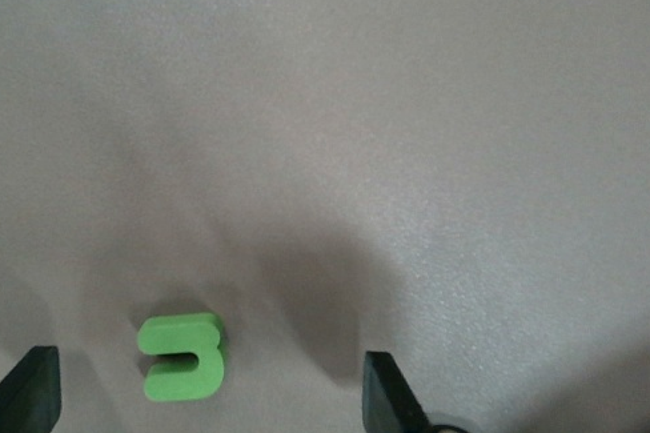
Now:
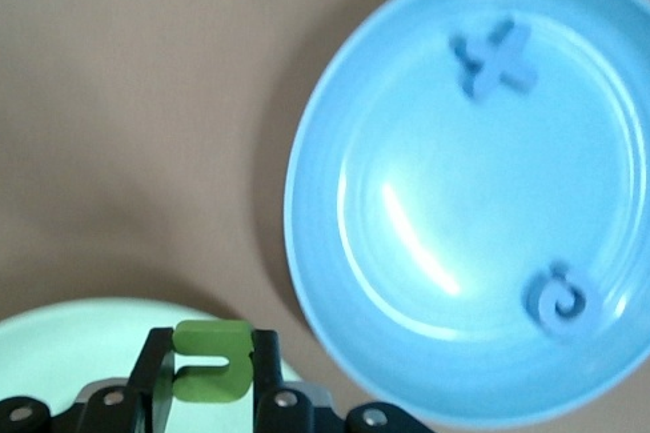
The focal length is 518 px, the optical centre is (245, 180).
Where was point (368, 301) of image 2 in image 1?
out of view
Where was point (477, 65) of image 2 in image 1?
out of view
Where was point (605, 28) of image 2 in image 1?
out of view
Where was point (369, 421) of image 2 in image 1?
on the gripper
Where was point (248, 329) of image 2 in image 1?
moved
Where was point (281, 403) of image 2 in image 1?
on the gripper
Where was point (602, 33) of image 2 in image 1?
out of view
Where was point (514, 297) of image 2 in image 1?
out of view
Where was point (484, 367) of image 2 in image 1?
out of view
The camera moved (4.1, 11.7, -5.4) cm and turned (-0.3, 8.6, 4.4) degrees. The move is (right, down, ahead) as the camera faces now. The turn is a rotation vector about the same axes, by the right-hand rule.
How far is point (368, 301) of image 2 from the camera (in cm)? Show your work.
Same point in image 1: out of view, so can't triangulate
Depth ≈ 22.9 cm
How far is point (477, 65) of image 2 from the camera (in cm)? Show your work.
Same point in image 1: out of view, so can't triangulate
Depth ≈ 22.4 cm
